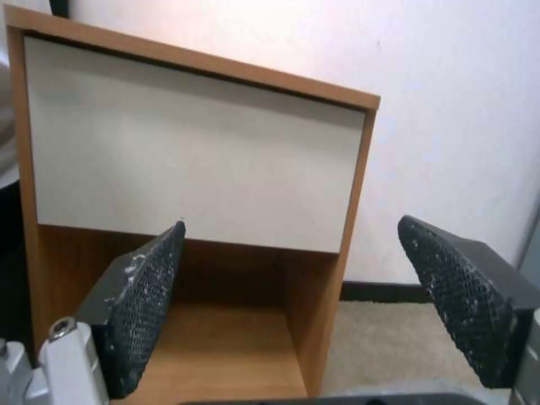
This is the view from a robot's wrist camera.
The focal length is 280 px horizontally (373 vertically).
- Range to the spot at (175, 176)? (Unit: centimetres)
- About 25.8 centimetres.
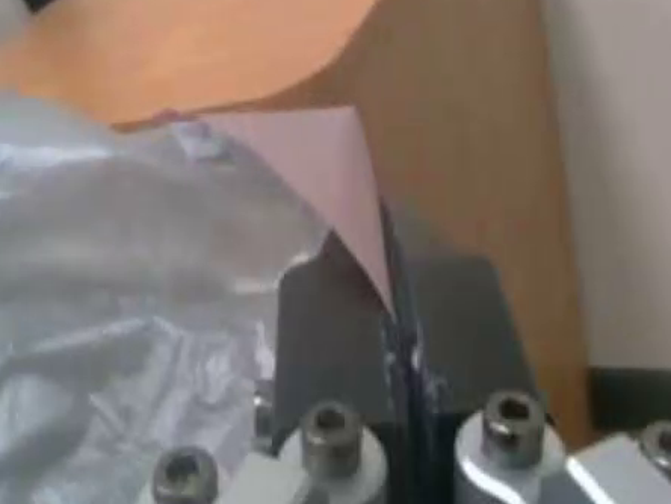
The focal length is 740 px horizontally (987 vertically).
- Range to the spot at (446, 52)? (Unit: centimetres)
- About 41.0 centimetres.
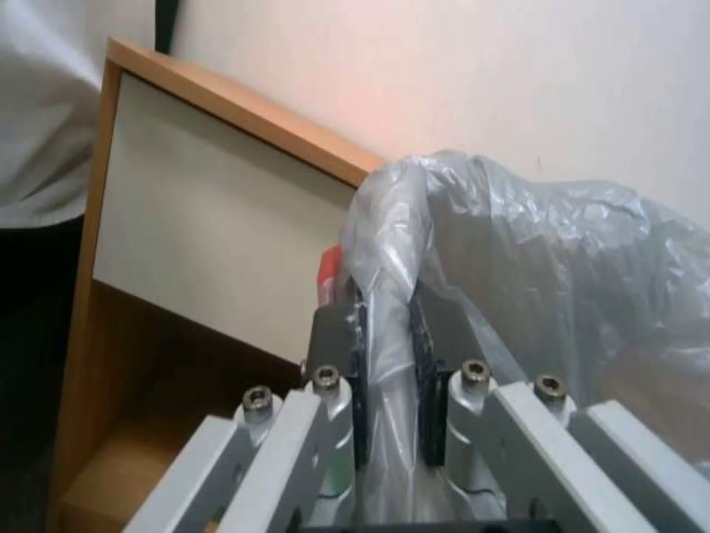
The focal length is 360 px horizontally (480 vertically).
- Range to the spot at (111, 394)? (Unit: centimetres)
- About 45.4 centimetres.
